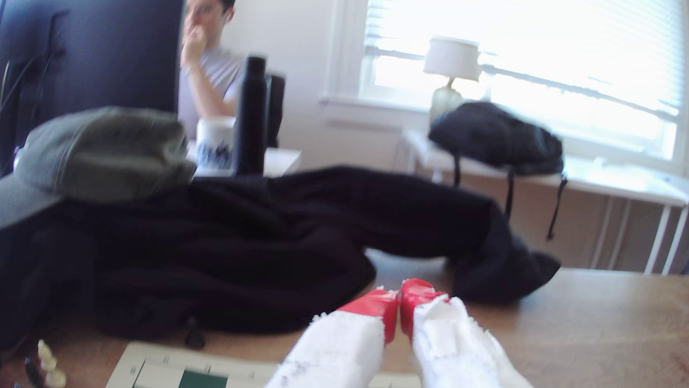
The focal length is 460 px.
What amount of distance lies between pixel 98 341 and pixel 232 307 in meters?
0.134

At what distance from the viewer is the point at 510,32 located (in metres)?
1.923

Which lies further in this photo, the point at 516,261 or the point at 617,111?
the point at 617,111

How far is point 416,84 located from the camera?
203.8 cm

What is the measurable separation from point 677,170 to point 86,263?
9.201 ft

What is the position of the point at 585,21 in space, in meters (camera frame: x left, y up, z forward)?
(-1.215, 0.889, 1.862)

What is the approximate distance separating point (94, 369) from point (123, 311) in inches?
2.59

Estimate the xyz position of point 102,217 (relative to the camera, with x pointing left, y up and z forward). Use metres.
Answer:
(0.215, -0.020, 0.351)

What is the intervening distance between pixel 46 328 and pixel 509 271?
1.608 feet

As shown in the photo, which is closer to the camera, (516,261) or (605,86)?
(516,261)

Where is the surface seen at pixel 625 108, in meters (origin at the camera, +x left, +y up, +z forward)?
(-1.508, 0.474, 1.990)

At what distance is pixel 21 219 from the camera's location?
288mm

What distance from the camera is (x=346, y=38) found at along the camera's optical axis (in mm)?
1942

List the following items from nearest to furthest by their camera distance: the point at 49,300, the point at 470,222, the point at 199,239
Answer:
the point at 49,300, the point at 199,239, the point at 470,222

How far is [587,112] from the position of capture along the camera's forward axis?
201.7cm

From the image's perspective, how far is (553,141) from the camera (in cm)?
164.8

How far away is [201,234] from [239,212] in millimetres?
51

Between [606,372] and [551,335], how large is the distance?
0.085 m

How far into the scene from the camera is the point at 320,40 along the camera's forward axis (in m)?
1.952

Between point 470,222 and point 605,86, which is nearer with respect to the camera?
point 470,222

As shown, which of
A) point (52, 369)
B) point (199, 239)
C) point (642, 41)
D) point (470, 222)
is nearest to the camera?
point (52, 369)

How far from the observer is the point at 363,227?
545mm

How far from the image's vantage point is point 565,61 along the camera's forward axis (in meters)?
1.941
